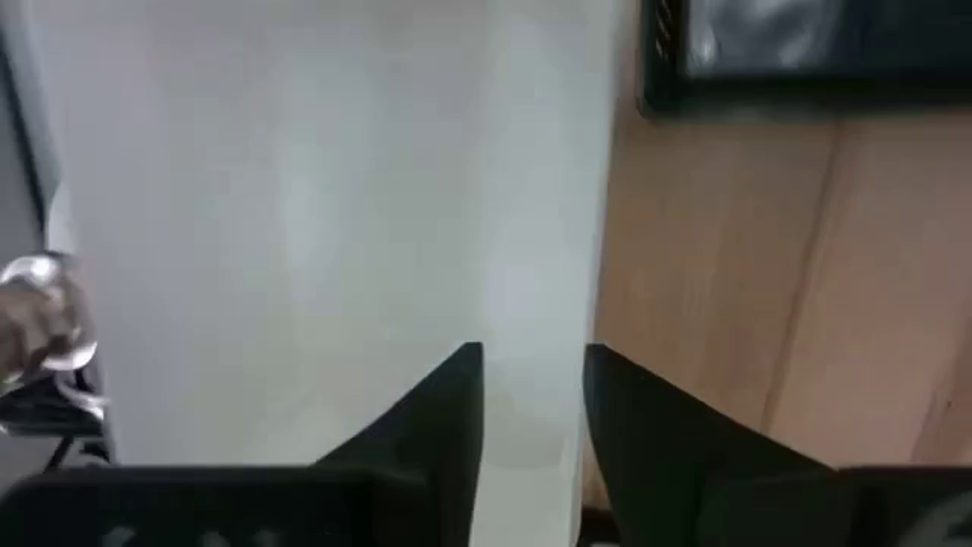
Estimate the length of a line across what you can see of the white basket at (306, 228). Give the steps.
Real size: about 22.6 cm
Opposite edges: (85, 273), (596, 273)
Size in the image = 596 - 85 = 511 px
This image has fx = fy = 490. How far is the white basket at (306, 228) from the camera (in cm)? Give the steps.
Distance from the camera = focal length * real size / size in the image = 490 * 22.6 / 511 = 21.7 cm
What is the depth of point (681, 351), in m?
0.23
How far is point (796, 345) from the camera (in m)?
0.22
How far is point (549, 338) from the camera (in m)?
0.20
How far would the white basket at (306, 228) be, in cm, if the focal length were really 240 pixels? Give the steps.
Distance from the camera = focal length * real size / size in the image = 240 * 22.6 / 511 = 10.6 cm
